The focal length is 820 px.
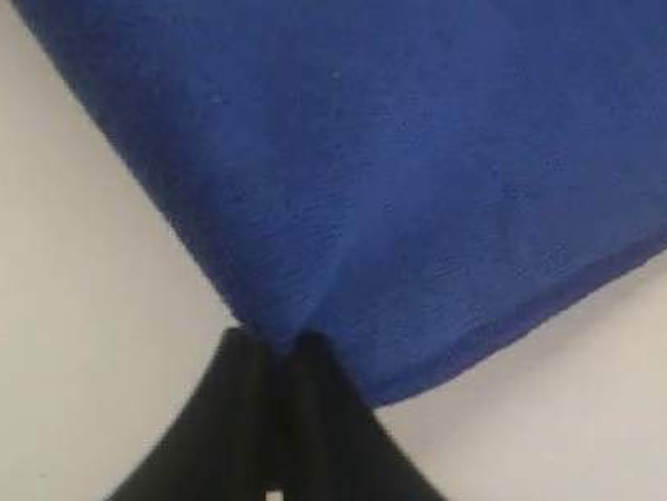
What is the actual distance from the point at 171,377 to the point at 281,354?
0.352 feet

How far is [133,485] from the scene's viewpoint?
0.078 m

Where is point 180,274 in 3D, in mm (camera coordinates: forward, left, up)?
(209, 39, -6)

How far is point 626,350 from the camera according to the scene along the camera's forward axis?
0.869ft

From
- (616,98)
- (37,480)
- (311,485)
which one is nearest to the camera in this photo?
(311,485)

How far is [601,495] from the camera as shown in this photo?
259 mm

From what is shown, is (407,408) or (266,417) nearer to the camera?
(266,417)

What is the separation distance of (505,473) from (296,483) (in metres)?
0.167

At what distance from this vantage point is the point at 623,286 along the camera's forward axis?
26.5cm

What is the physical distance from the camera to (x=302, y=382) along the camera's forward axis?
3.95 inches

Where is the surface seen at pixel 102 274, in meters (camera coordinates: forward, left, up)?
(0.202, 0.058, -0.006)

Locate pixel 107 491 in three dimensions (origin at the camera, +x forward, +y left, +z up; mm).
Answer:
(202, 55, -58)

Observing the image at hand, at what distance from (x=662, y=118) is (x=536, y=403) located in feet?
0.305

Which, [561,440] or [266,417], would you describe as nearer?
[266,417]

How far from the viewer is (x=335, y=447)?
0.087 meters

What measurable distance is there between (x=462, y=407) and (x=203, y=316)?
0.081 m

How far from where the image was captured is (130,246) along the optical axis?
0.204m

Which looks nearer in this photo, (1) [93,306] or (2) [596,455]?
(1) [93,306]

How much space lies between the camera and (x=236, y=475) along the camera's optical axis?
81 mm

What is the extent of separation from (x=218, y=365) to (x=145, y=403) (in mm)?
109

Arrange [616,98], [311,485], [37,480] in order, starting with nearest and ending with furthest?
[311,485], [37,480], [616,98]

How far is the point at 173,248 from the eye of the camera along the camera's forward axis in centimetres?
20.9
